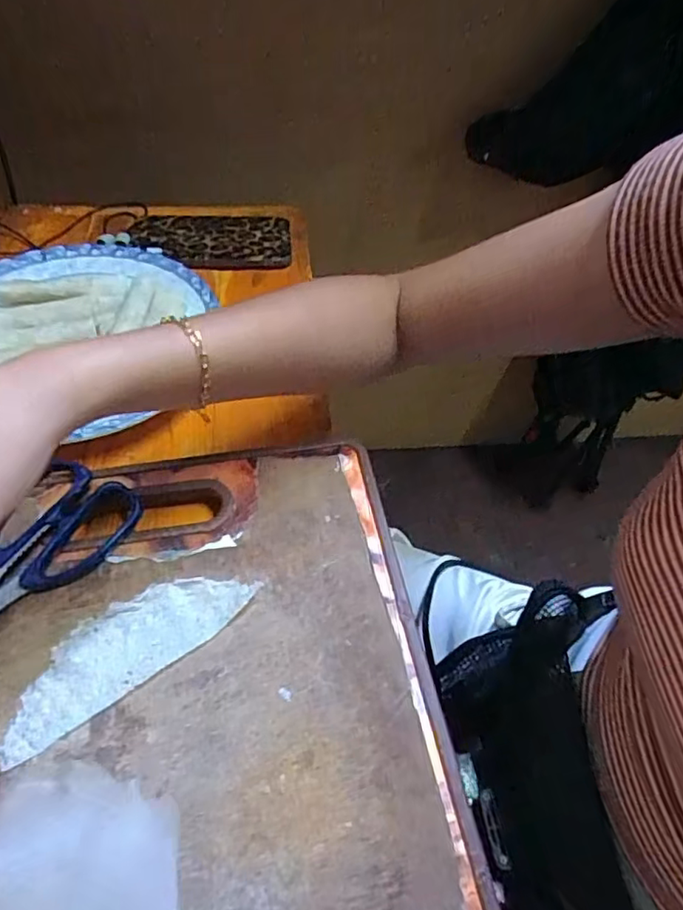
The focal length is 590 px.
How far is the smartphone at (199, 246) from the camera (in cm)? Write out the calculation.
Edge pixels: (129, 242), (292, 243)
Actual span parallel to the image plane ≈ 15.8 cm
Span in pixels = √((292 − 129)² + (243 − 242)²) = 163 px
Depth = focal length × actual span ÷ span in pixels = 590 × 15.8 ÷ 163 = 57.2 cm
